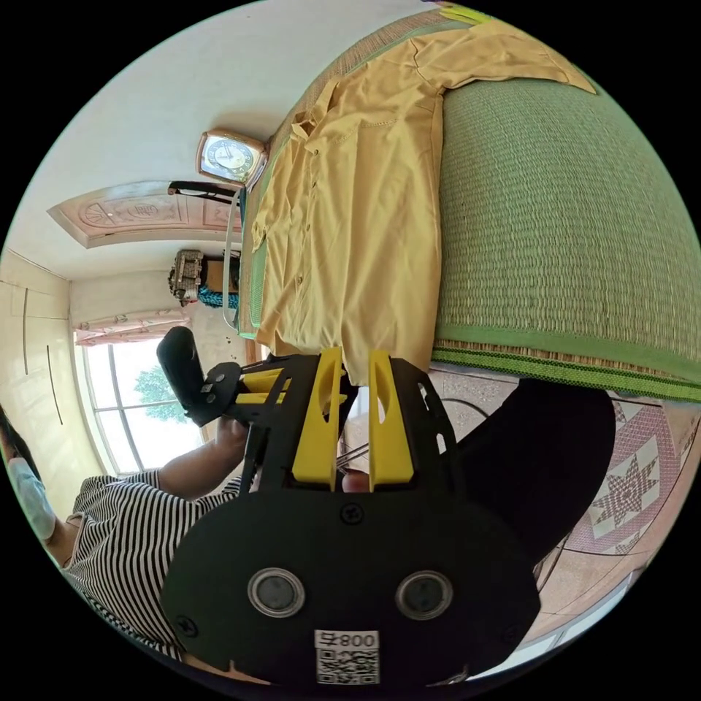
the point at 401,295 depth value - 19 cm
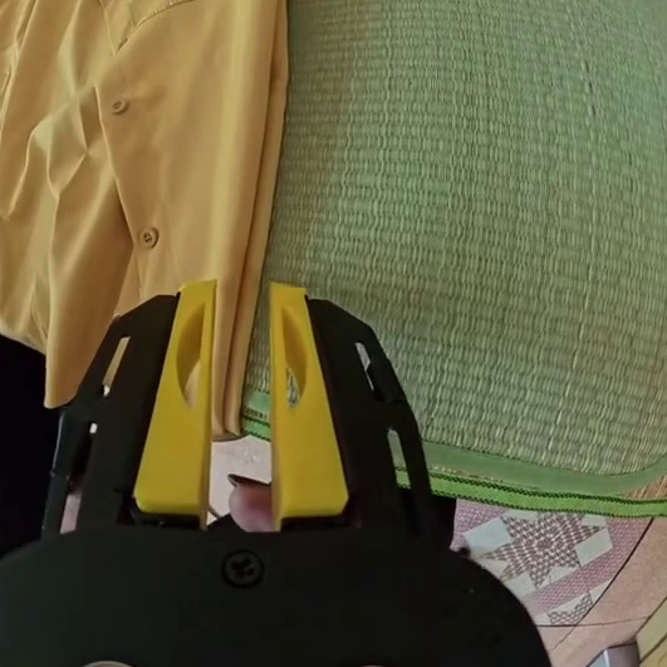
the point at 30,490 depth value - 29 cm
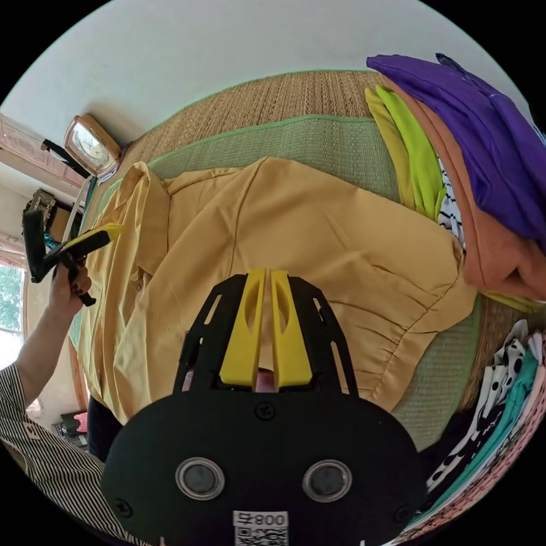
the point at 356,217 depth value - 17 cm
